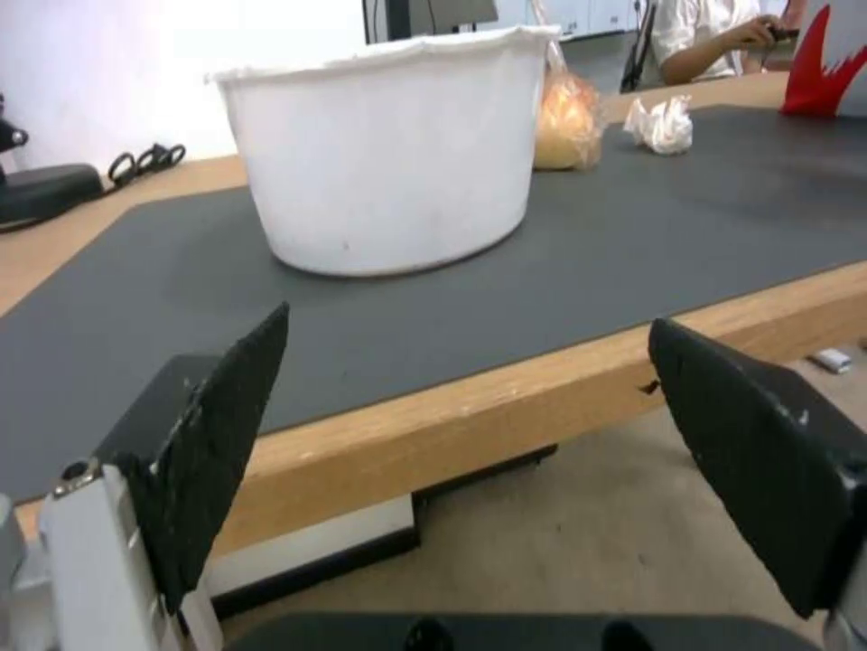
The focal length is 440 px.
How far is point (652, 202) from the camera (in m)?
0.318
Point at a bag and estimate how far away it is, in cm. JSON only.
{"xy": [829, 66], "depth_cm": 47.6}
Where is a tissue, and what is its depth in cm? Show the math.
Pixel: (664, 129)
Edges: (624, 128), (692, 124)
Span in the image = sqrt((692 - 624)^2 + (128 - 124)^2) = 68 px
Real span: about 6.4 cm
Distance = focal length * real span / span in the image = 440 * 6.4 / 68 = 41.4 cm
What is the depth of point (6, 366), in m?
0.210
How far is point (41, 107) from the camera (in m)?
0.634
